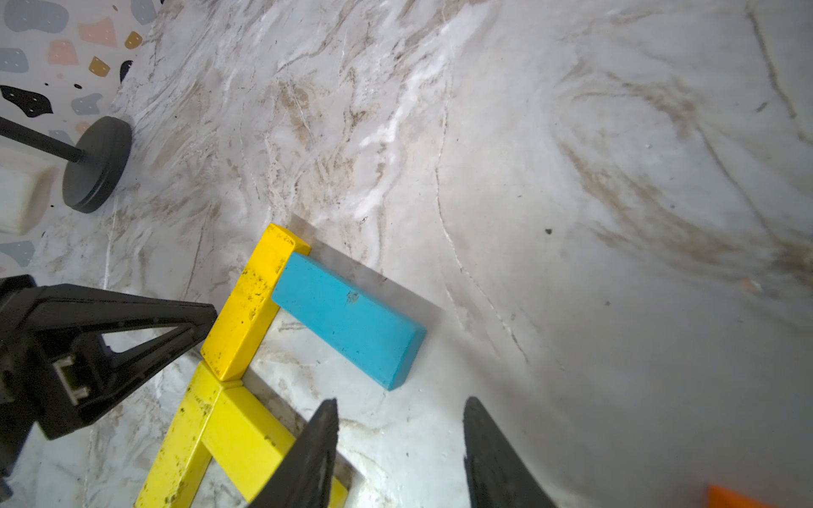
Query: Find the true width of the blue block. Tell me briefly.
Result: Looks like 3.0 cm.
